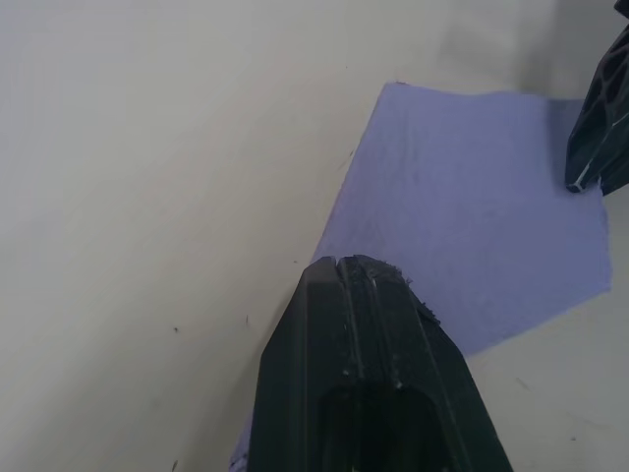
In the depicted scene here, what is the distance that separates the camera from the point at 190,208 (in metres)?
0.122

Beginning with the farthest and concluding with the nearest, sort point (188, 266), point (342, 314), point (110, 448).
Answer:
point (188, 266), point (110, 448), point (342, 314)

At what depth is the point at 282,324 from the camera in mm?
75

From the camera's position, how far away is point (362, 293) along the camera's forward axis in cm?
7.0

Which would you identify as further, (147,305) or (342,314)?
(147,305)

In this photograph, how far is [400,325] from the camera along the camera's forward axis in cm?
6.3

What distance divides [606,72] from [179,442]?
5.97 inches

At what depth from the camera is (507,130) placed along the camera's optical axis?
13.0 centimetres

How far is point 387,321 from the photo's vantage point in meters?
0.064

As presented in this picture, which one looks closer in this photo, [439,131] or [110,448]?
[110,448]

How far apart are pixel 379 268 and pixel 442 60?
12.9cm

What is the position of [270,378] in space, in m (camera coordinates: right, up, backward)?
(-0.007, -0.023, -0.063)

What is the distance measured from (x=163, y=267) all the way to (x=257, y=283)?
2.8 cm

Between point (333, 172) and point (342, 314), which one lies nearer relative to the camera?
point (342, 314)

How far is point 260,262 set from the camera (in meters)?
0.112

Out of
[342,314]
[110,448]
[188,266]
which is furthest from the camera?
[188,266]

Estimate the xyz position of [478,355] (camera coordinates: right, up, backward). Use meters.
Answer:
(0.040, -0.029, -0.094)

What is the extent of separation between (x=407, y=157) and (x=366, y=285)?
0.204 ft

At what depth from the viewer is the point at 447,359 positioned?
63 millimetres

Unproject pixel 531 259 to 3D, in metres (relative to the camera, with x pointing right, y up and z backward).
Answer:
(0.059, -0.007, -0.105)

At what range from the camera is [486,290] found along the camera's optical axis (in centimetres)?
10.0
